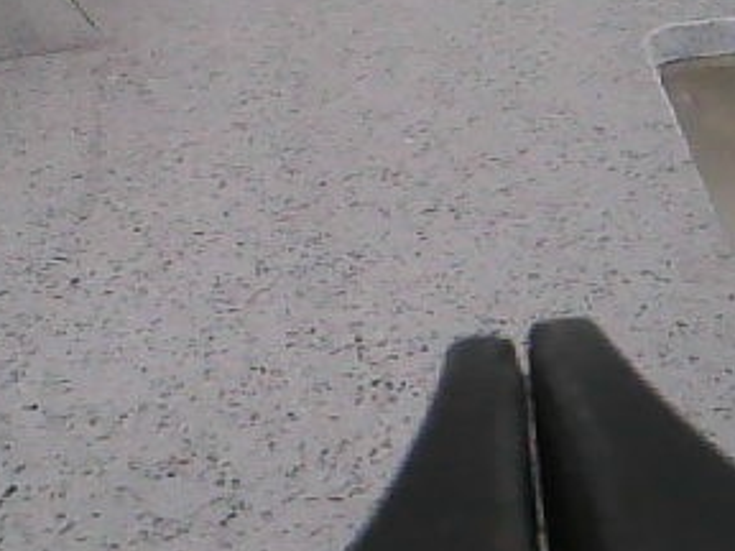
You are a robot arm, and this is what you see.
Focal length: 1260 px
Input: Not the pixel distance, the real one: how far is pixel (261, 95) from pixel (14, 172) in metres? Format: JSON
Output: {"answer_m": 0.087}
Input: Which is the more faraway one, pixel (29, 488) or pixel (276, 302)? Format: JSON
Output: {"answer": "pixel (276, 302)"}
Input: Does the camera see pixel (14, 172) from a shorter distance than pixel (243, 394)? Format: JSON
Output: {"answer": false}
